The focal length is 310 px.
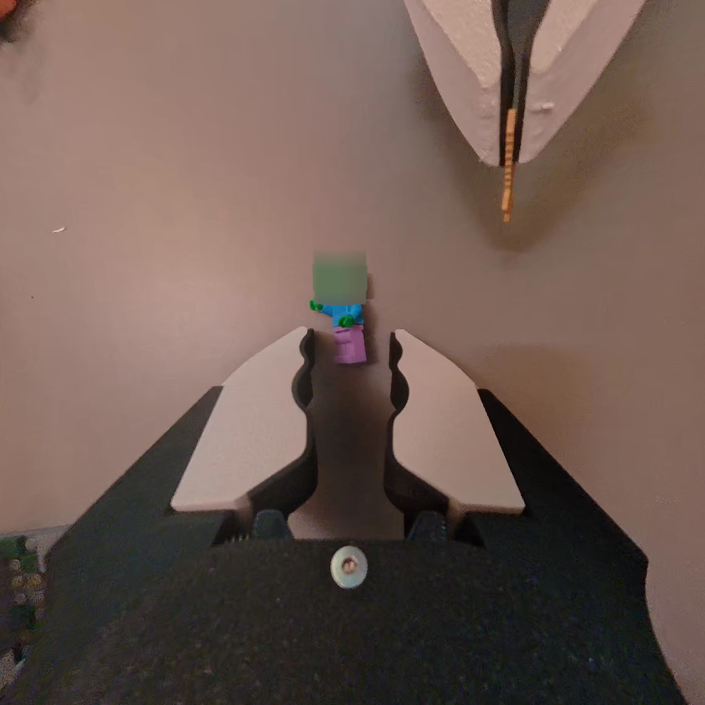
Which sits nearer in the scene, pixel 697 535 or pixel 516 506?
pixel 516 506

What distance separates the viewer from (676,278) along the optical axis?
15.1cm

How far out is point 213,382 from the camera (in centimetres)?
14.5

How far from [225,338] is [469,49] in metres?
0.131

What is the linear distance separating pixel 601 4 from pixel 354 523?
18.1cm

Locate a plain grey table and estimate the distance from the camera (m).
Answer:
(147,186), 0.143 m

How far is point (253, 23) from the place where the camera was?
0.143 meters

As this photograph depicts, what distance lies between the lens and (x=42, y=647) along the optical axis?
43 mm

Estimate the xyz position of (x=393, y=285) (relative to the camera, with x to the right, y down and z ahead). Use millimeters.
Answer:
(19, -32, 147)

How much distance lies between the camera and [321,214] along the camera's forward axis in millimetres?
146

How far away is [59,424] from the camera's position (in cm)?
14.3

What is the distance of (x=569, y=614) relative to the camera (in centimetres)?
4.4

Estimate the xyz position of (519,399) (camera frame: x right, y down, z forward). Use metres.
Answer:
(0.082, 0.023, 0.150)

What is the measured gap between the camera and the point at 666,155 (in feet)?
0.491

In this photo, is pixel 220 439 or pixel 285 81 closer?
pixel 220 439

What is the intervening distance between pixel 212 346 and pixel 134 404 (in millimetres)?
45

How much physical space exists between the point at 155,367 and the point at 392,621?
14.4 cm
